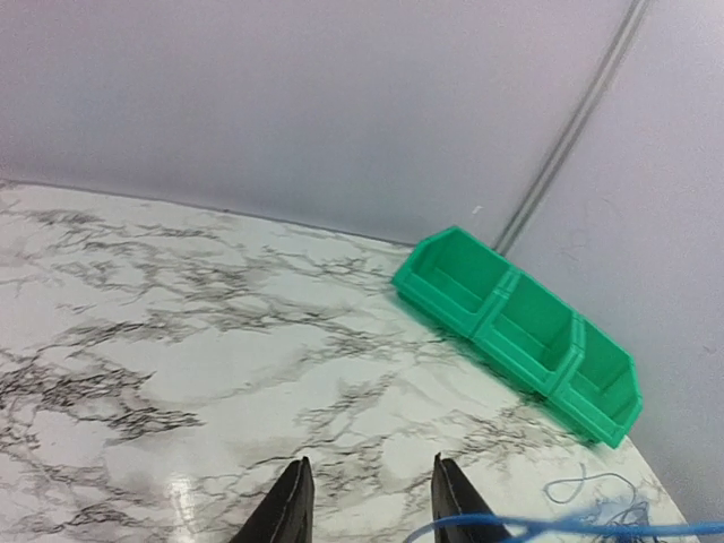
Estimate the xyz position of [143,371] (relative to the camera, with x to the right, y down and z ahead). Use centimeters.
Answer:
(-17.4, 7.1, 25.3)

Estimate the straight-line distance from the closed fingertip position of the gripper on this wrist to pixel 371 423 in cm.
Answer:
23.0

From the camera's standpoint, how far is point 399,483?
10.68 inches

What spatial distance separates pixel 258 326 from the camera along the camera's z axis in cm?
35.1

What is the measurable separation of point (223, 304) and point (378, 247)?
29.8cm

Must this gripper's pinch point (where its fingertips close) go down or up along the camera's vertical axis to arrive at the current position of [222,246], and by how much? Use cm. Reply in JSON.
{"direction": "up", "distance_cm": 9.2}

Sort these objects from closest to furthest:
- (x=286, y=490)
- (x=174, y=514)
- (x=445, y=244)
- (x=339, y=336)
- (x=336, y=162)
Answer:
(x=286, y=490)
(x=174, y=514)
(x=339, y=336)
(x=336, y=162)
(x=445, y=244)

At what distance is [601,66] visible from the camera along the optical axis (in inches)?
22.24

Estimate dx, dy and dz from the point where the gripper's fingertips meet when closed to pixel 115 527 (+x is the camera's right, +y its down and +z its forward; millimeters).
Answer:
(-149, 92, 63)

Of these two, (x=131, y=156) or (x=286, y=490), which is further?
(x=131, y=156)

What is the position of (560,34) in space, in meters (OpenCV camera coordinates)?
(0.329, -0.421, 0.508)

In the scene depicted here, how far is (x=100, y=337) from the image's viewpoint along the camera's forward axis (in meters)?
0.26

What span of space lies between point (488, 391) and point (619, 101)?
591 millimetres

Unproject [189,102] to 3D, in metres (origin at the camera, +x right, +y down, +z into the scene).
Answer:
(-0.224, -0.220, 0.406)

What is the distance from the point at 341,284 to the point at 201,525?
12.75 inches

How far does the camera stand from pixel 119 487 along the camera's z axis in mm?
177

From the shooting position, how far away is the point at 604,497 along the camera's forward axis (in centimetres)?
33.1

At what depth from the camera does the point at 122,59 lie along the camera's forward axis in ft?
1.10

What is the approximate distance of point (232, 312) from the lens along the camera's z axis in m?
0.35

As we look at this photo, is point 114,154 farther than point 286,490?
Yes

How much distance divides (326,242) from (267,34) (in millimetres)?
294

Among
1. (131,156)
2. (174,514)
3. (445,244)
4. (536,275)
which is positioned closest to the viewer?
(174,514)

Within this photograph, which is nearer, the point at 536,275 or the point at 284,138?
the point at 284,138

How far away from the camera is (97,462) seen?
0.18 metres

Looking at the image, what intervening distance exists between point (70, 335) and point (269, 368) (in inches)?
6.87

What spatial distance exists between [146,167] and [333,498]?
452mm

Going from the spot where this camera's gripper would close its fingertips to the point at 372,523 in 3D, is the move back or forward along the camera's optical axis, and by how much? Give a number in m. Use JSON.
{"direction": "forward", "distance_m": 0.141}
